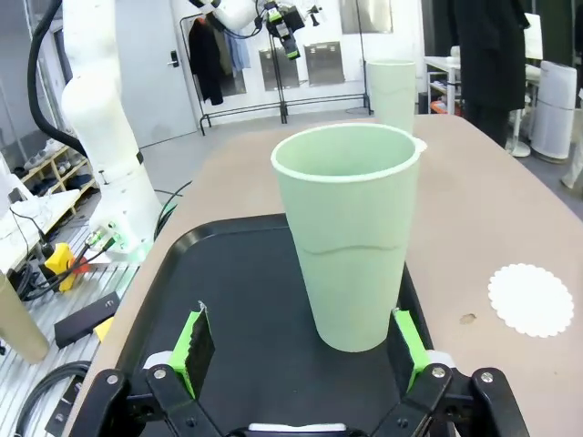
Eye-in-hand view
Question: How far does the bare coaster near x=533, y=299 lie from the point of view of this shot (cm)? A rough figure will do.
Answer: 25

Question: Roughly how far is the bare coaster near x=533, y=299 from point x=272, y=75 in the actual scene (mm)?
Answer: 3895

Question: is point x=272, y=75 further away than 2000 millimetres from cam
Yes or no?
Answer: Yes.

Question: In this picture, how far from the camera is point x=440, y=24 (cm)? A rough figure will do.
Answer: 313

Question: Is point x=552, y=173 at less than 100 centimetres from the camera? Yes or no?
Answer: No.

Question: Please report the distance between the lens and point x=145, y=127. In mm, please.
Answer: 3813

